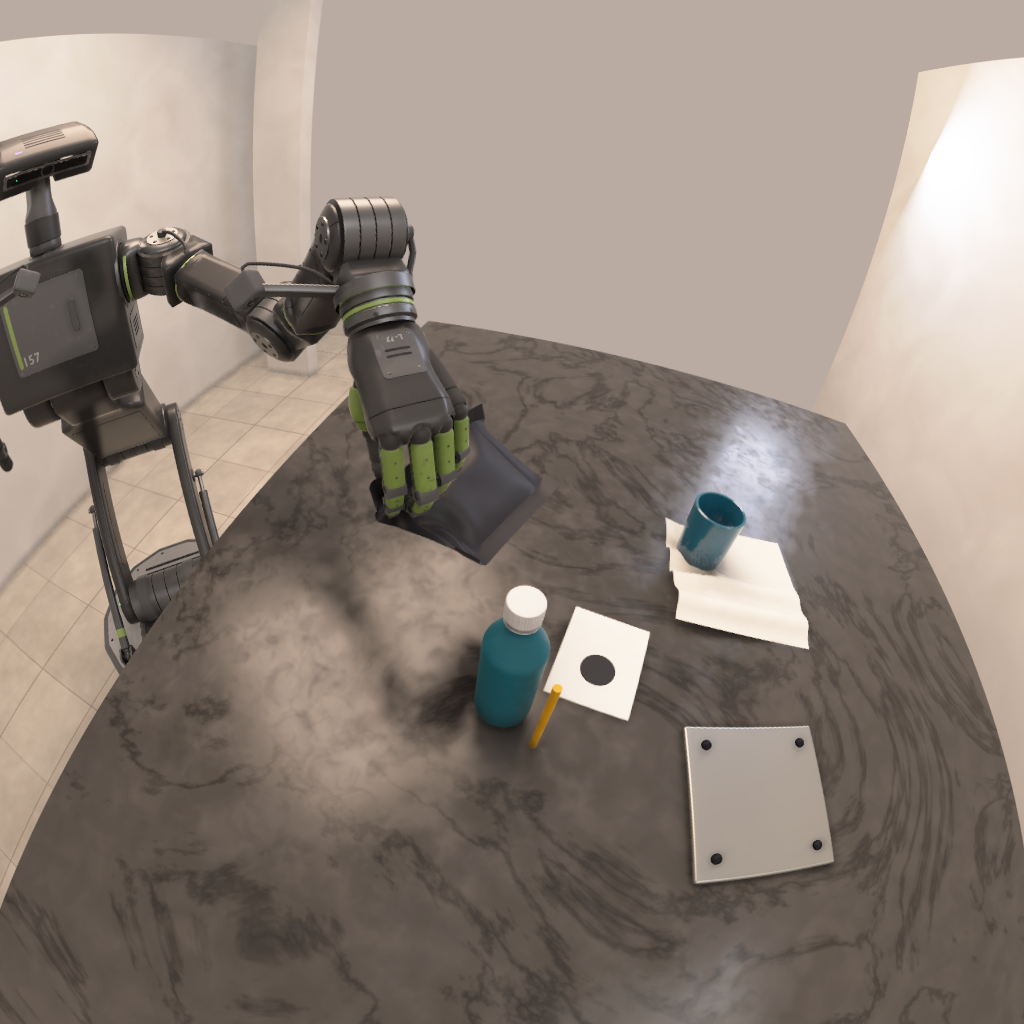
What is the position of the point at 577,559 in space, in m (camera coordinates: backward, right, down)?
(-0.655, 0.090, 0.065)

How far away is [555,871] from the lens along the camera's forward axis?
352 millimetres

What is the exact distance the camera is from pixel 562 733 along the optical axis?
18.21 inches

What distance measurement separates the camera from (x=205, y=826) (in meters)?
0.323

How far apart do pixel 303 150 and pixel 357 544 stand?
224.2 cm

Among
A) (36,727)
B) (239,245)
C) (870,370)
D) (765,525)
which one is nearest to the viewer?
(765,525)

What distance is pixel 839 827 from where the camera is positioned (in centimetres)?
37.5

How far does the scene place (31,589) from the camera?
3.898ft

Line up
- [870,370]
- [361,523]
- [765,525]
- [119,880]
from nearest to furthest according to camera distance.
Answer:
1. [119,880]
2. [361,523]
3. [765,525]
4. [870,370]

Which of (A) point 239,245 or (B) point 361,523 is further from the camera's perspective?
(A) point 239,245

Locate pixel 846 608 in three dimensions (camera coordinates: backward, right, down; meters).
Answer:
(-0.635, 0.539, 0.155)

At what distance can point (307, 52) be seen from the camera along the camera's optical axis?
1.352 metres

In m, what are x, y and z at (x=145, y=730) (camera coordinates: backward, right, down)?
(-0.376, -0.396, 0.236)

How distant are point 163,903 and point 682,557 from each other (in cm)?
76.3

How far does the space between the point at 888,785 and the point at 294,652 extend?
75.2 centimetres

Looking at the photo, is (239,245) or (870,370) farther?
(239,245)

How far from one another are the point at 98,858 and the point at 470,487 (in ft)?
1.809

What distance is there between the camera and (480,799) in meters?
0.400

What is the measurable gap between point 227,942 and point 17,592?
193.2 centimetres

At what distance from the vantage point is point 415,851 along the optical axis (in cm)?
35.3

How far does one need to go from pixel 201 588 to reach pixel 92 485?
76.7 cm

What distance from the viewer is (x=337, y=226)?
0.298m

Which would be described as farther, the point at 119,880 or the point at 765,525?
the point at 765,525
